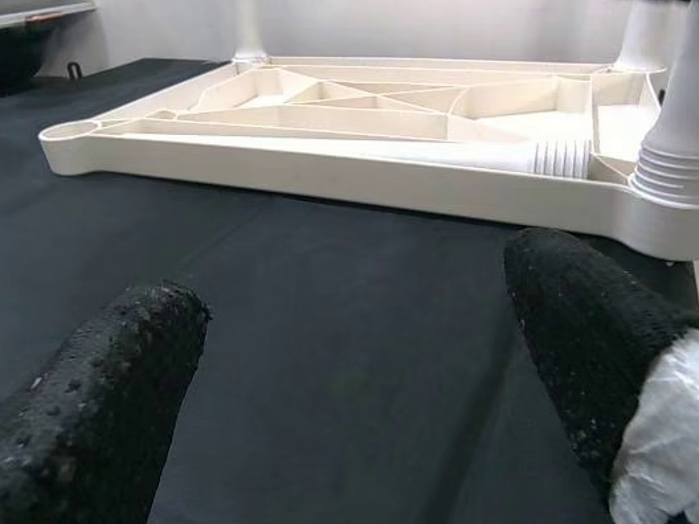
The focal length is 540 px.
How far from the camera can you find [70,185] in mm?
411

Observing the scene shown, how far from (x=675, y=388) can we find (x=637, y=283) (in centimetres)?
1.7

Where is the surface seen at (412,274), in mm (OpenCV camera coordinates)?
(33, 6, 282)

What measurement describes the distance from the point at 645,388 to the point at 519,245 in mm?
34

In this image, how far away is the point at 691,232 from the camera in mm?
280

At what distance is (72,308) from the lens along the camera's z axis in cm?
26.4

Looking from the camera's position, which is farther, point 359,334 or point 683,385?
point 359,334

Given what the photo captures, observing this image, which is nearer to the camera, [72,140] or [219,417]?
[219,417]

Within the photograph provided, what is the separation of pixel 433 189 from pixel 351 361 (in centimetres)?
15.6

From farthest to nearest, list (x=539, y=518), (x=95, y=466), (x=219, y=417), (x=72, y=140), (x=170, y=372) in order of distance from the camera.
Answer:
(x=72, y=140) → (x=219, y=417) → (x=539, y=518) → (x=170, y=372) → (x=95, y=466)

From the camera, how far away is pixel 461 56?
2.334ft

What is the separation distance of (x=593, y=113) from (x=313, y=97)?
0.291 meters

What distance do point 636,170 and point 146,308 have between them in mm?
289

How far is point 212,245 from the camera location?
319 millimetres

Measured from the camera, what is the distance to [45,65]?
0.987 meters

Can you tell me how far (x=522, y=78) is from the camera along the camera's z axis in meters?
0.542

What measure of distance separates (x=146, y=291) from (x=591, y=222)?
282 mm

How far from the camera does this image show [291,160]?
1.229 feet

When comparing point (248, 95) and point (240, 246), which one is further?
point (248, 95)

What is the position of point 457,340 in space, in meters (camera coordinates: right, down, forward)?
(0.046, 0.034, 0.234)

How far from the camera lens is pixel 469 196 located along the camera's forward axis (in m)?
0.334

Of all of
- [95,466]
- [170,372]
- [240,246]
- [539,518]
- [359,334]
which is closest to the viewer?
[95,466]

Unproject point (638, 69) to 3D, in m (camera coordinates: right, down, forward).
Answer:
(0.277, -0.185, 0.516)
